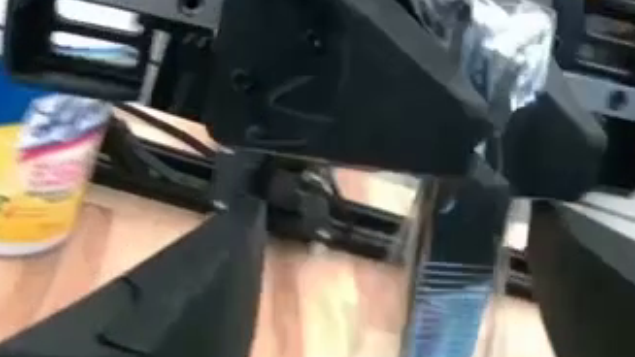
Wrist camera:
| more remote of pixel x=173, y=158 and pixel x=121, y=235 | pixel x=173, y=158 |
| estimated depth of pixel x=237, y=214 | 9.9 cm |
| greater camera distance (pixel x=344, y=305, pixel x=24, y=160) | pixel x=344, y=305 |
